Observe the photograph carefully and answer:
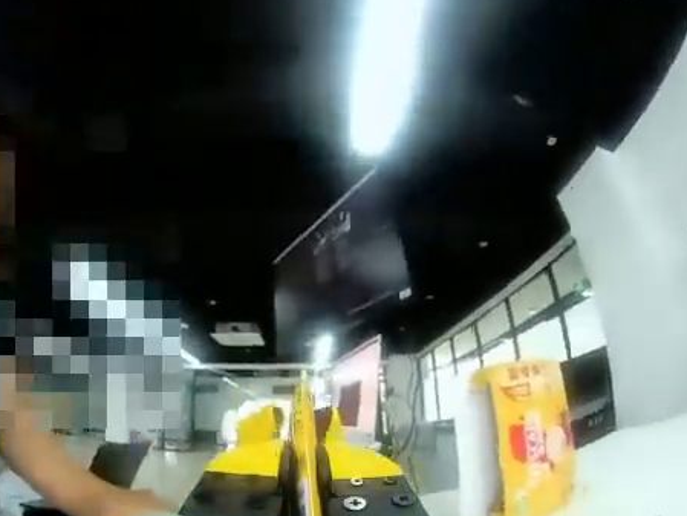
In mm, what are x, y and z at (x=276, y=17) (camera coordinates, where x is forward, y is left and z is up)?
(1377, 310, 1315)

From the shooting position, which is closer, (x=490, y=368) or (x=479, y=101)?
(x=490, y=368)

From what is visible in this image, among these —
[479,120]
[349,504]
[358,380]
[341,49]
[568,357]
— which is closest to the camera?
[349,504]

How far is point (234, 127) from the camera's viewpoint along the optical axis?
194.3cm

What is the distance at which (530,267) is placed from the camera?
143.58 inches

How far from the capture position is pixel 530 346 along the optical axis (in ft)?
11.71

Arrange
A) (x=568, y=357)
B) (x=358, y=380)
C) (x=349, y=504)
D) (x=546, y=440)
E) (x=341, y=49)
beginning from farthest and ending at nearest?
(x=568, y=357)
(x=341, y=49)
(x=358, y=380)
(x=546, y=440)
(x=349, y=504)

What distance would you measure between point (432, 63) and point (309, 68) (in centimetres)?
76.8

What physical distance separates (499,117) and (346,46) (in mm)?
1253

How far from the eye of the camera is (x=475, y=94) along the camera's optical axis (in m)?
1.93

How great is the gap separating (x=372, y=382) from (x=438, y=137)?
2048mm

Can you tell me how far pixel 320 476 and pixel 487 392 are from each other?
0.37 meters

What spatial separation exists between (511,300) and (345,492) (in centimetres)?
462.8

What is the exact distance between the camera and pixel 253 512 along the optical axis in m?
0.06

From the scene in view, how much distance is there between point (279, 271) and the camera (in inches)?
43.64

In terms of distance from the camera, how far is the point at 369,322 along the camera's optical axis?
0.73 m

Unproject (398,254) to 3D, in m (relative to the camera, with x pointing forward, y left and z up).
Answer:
(0.683, -0.117, 0.007)

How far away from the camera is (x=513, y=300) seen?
13.108 feet

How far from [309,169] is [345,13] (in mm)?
1175

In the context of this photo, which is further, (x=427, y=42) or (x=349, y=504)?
(x=427, y=42)

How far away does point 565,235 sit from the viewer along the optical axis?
3048mm

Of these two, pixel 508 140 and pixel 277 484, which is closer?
pixel 277 484

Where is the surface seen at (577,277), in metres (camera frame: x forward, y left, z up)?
(2.904, -2.607, -0.152)
